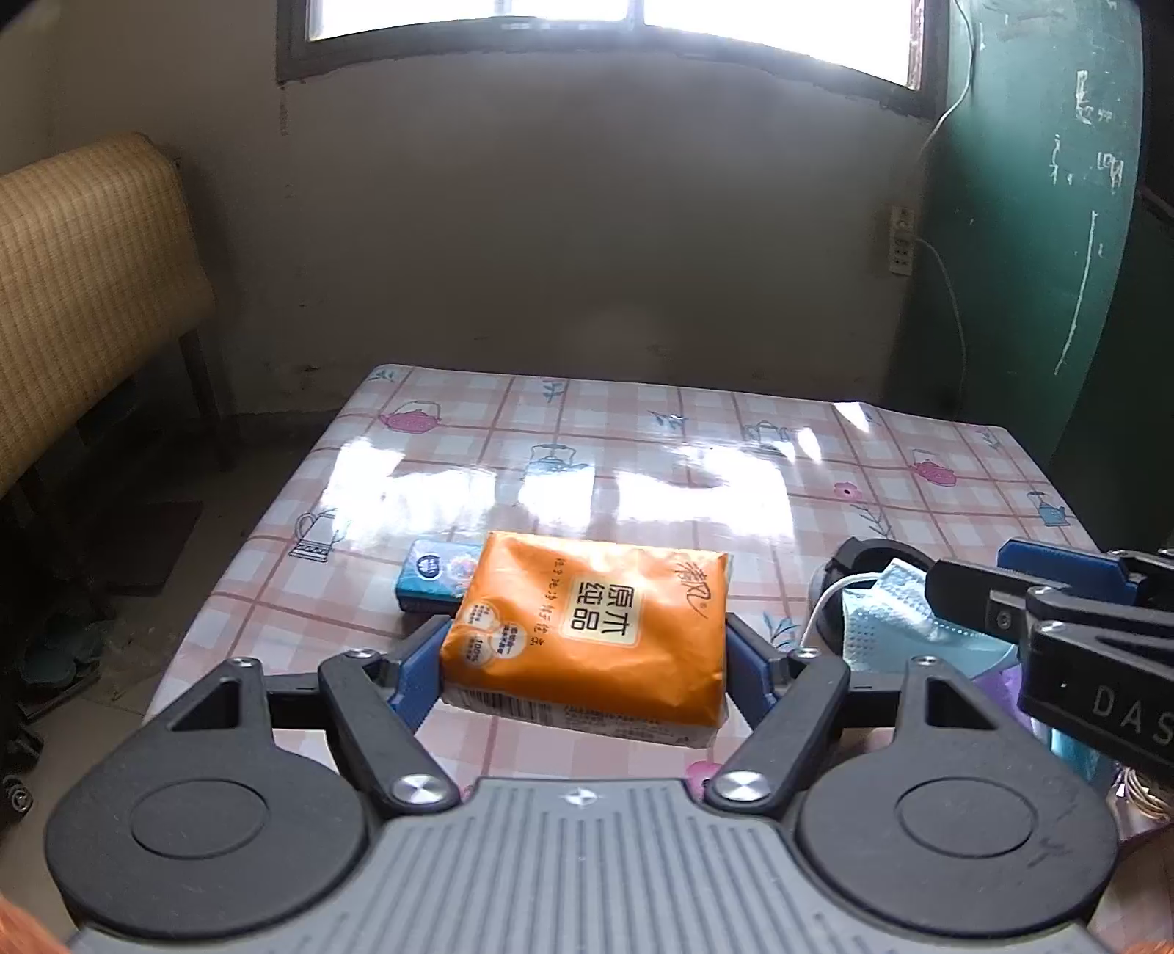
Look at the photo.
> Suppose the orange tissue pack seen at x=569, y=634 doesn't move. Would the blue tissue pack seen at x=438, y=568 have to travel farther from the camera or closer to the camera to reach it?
Closer
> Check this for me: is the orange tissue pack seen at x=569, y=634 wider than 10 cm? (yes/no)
No
